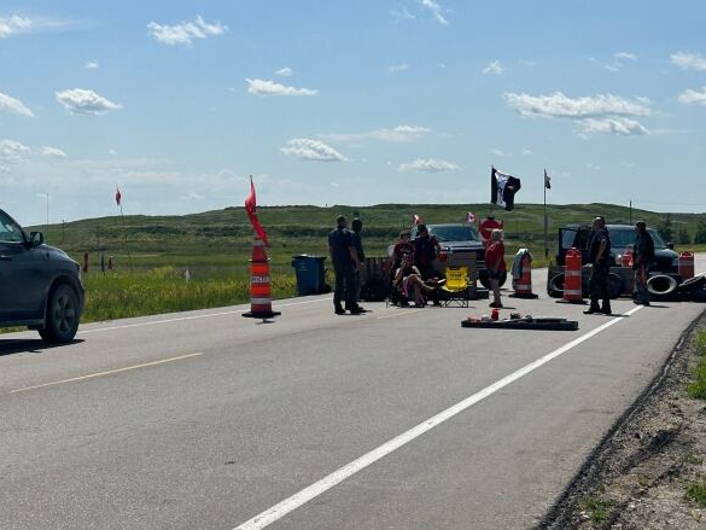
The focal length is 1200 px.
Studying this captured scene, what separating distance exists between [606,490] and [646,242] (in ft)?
60.5

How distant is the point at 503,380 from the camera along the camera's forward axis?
1279 cm

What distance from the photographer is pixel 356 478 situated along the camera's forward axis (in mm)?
7799

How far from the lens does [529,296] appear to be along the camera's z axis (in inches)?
1152

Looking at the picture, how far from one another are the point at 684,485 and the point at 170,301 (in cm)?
1986

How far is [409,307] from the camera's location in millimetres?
25624

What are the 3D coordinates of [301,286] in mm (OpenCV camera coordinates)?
(-1385, 580, 31971)

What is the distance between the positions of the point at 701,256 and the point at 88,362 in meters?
69.1

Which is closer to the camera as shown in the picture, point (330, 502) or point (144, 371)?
point (330, 502)

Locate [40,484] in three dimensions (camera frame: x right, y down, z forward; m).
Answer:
(-1.97, 1.38, 7.48)

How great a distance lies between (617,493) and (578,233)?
22.2 metres

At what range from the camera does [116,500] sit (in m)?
7.09

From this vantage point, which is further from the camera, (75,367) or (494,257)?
(494,257)

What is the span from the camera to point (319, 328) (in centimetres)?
1952

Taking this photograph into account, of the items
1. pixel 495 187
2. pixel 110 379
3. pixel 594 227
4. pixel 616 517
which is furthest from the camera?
pixel 495 187

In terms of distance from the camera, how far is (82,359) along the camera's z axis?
584 inches

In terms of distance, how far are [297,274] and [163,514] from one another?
25.4 m

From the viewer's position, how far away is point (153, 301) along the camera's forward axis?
2693 centimetres

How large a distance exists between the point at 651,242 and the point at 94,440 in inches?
730

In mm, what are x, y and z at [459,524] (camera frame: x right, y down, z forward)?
(593, 1451, 6733)

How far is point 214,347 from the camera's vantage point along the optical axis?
1627 centimetres

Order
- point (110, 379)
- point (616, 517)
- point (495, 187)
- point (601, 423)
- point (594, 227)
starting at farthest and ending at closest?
point (495, 187), point (594, 227), point (110, 379), point (601, 423), point (616, 517)
